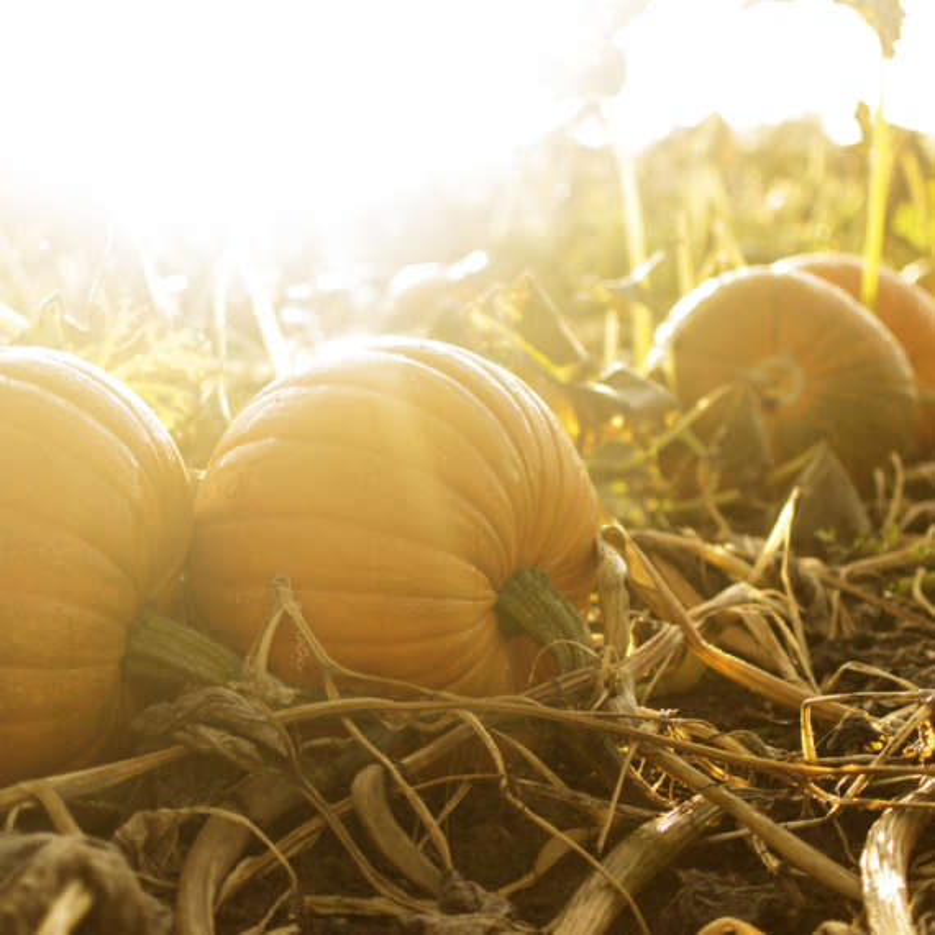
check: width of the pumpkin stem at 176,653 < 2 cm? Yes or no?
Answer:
No.
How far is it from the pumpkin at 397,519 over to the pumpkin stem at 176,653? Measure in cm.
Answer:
16.7 cm.
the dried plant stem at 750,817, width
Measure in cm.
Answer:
1.1 cm.
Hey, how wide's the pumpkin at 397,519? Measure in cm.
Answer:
26.9 cm.
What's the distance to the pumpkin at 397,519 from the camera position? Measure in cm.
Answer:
115.2 cm.
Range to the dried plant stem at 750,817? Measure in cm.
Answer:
103.0 cm.
